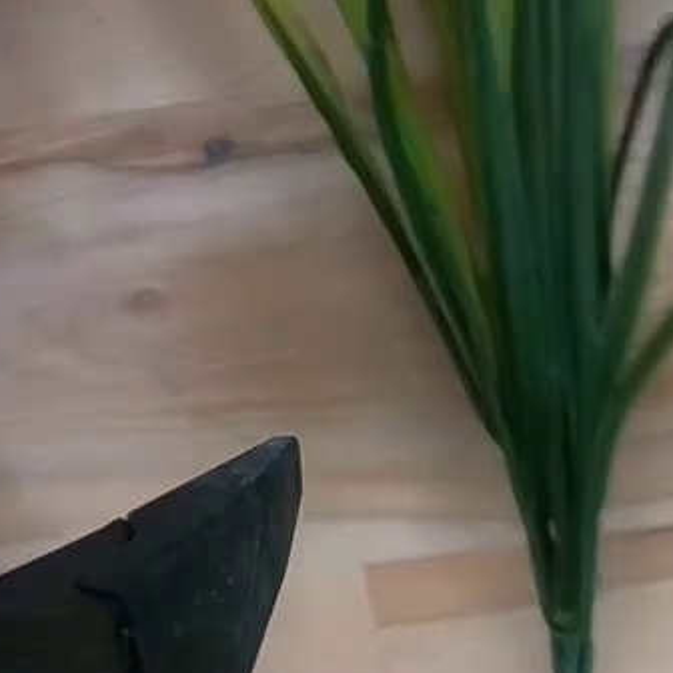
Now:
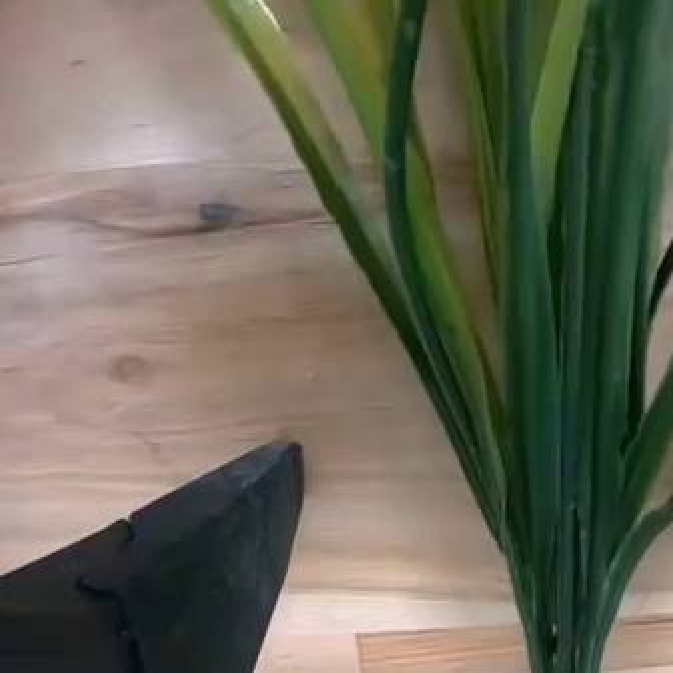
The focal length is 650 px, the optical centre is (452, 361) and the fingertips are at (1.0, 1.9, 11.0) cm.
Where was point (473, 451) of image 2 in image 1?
[468, 355]
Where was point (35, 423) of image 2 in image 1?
[56, 362]
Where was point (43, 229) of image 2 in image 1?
[61, 172]
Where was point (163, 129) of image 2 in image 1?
[171, 72]
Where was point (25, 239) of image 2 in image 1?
[44, 183]
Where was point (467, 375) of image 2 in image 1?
[459, 276]
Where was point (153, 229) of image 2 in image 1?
[162, 167]
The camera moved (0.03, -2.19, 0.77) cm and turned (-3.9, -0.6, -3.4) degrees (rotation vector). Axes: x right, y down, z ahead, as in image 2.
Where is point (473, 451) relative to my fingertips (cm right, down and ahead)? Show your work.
Match in image 1: (468, 355)
Lens distortion: small
With the camera's turn undone = (468, 355) rotated by (3.9, 0.6, 3.4) degrees = (477, 312)
Shift in y = 312 - 451 = -139 px
Pixels from centre = 312 - 361 = -49 px
Depth = (focal length * move down - pixels from centre * move ahead) / shift = (650 * (-2.19) - (-49) * 0.77) / (-139) = (-1423.5 - (-37.73)) / (-139) = -1385.77 / (-139) = 10.0 cm
Right of the camera = (x - centre x) * depth / focal length = (473 - 452) * 10.0 / 650 = 0.3 cm
Down from the camera = (y - centre y) * depth / focal length = (451 - 361) * 10.0 / 650 = 1.4 cm
Offset = (right, down, depth) - fingertips = (0.3, 1.4, 10.0) - (1.0, 1.9, 11.0) = (-0.7, -0.5, -1.0) cm
If I closed now, would that point be between the fingertips? yes
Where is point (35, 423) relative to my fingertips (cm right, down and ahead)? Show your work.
Match in image 1: (56, 362)
Lens distortion: small
With the camera's turn undone = (56, 362) rotated by (3.9, 0.6, 3.4) degrees = (66, 295)
Shift in y = 295 - 423 = -128 px
Pixels from centre = 295 - 361 = -66 px
Depth = (focal length * move down - pixels from centre * move ahead) / shift = (650 * (-2.19) - (-66) * 0.77) / (-128) = (-1423.5 - (-50.82)) / (-128) = -1372.68 / (-128) = 10.7 cm
Right of the camera = (x - centre x) * depth / focal length = (35 - 452) * 10.7 / 650 = -6.9 cm
Down from the camera = (y - centre y) * depth / focal length = (423 - 361) * 10.7 / 650 = 1.0 cm
Offset = (right, down, depth) - fingertips = (-6.9, 1.0, 10.7) - (1.0, 1.9, 11.0) = (-7.9, -0.9, -0.3) cm
If I closed now, would that point be between the fingertips? no
